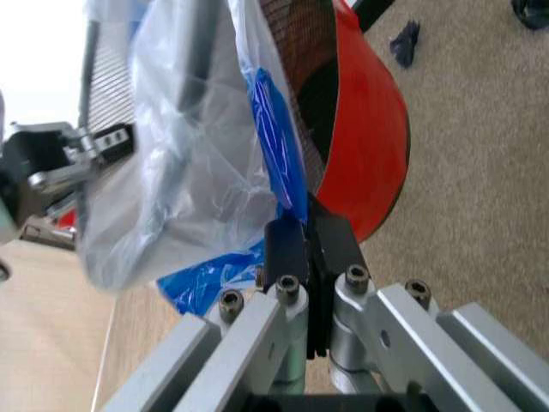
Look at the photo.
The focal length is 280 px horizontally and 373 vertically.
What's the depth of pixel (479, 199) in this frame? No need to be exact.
13 in.
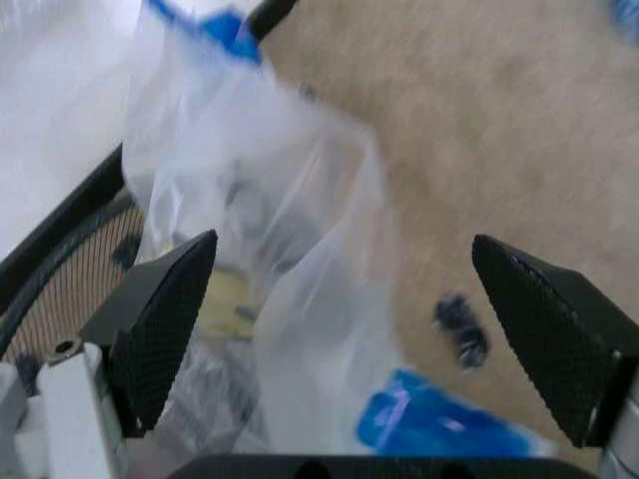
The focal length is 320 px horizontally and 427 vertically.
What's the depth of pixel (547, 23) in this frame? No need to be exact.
27 in.
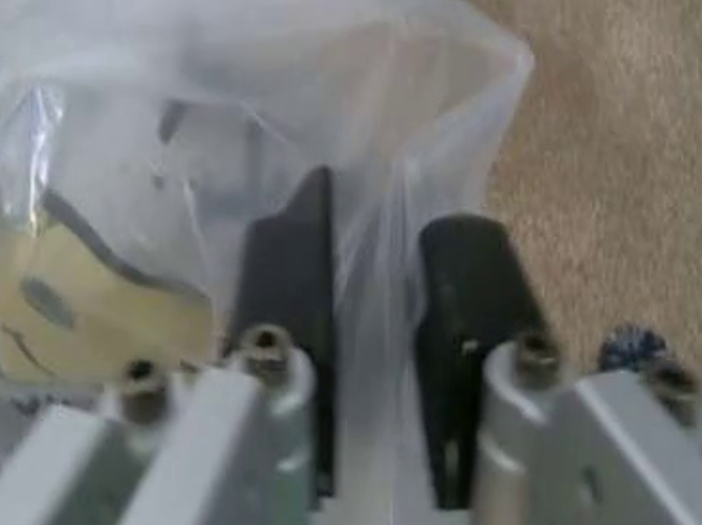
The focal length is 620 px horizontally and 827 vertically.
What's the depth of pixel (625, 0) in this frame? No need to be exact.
21 in.
